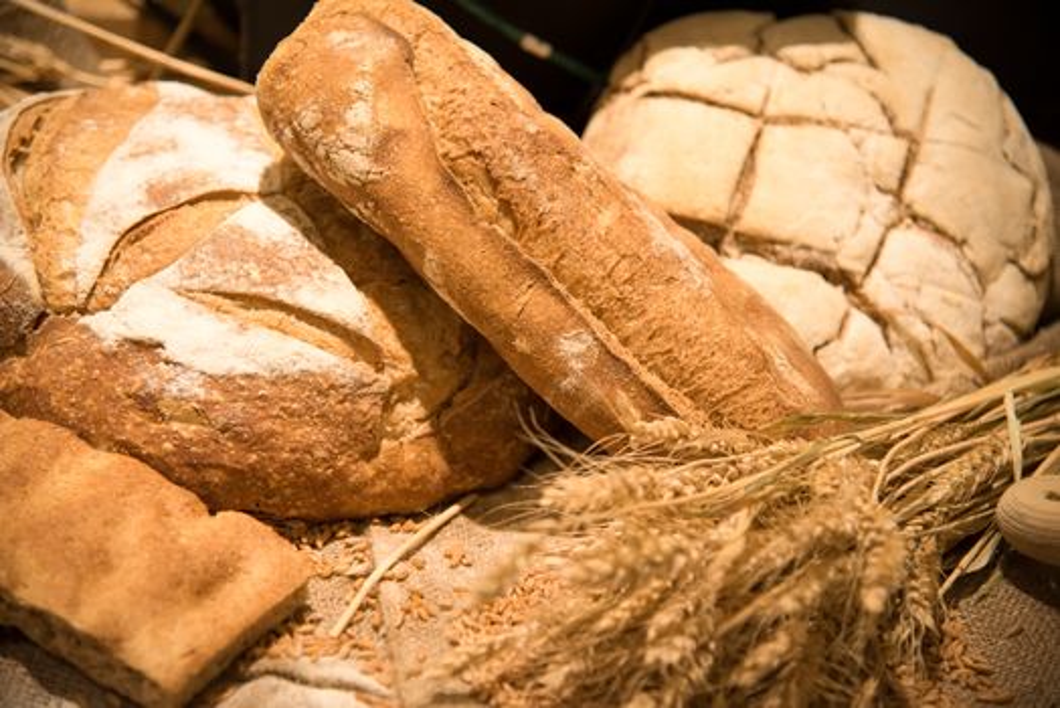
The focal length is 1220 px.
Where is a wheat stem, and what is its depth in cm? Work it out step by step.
Location: (399, 557)
Opposite edges: (328, 632), (474, 494)
Apparent span = sqrt((474 - 328)**2 + (632 - 494)**2) = 201 px
True span ~ 8.3 cm
Depth = focal length * true span / apparent span = 1220 * 8.3 / 201 = 50.4 cm
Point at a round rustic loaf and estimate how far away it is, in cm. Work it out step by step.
Location: (844, 183)
Opposite edges: (634, 49), (1038, 312)
Apparent span = sqrt((1038 - 634)**2 + (312 - 49)**2) = 482 px
True span ~ 23.0 cm
Depth = focal length * true span / apparent span = 1220 * 23.0 / 482 = 58.2 cm
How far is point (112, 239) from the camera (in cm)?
48.8
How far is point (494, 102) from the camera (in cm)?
47.6
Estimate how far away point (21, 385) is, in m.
0.476
